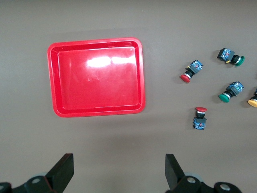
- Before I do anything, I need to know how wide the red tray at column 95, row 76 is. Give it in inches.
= 13.0
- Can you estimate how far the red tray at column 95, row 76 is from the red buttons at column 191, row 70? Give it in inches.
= 13.4
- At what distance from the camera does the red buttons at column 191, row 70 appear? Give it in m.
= 0.538
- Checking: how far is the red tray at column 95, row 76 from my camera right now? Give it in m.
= 0.569
